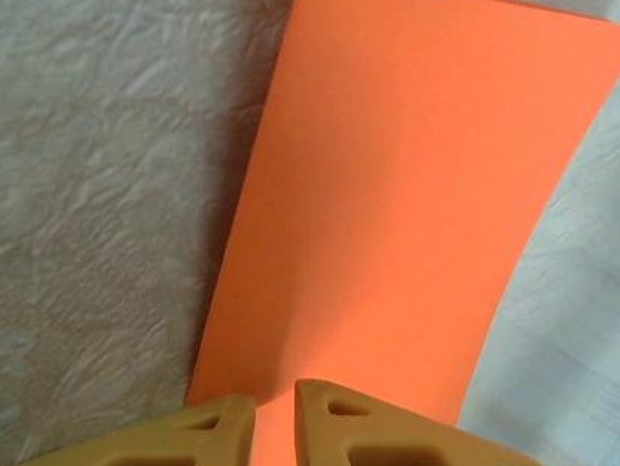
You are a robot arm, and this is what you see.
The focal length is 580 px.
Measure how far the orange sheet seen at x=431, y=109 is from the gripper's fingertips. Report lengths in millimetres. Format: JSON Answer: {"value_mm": 54}
